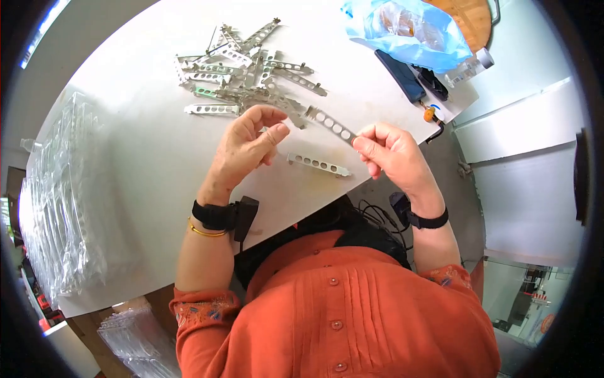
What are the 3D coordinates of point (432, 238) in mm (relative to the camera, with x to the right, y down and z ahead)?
(226, 100, 244)

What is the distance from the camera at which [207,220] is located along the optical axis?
0.249m

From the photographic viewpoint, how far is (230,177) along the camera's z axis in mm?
246

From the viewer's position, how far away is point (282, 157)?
33.4 cm

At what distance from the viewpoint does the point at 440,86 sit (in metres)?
0.374

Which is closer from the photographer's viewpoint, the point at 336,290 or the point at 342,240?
the point at 336,290

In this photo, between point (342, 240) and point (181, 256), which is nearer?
point (181, 256)

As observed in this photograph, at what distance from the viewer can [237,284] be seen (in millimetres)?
462

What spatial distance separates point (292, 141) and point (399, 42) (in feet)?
1.186

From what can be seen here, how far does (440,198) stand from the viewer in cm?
22.3

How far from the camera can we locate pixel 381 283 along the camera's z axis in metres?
0.198

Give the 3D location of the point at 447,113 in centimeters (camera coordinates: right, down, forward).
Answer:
(43.1, -17.7, 39.3)

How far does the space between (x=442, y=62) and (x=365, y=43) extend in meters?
0.217

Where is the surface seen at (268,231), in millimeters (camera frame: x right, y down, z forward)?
(-45, 95, 326)

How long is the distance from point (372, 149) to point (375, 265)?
16.4cm

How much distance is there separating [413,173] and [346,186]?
0.143 meters

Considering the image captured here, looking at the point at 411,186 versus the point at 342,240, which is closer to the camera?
the point at 411,186

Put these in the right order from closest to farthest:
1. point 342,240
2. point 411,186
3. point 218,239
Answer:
point 411,186
point 218,239
point 342,240

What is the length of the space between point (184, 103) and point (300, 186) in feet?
0.950

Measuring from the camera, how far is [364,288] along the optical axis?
19.8 centimetres

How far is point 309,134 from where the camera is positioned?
1.148 feet

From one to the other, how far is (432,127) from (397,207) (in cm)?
25.3

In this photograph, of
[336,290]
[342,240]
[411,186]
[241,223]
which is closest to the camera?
[336,290]
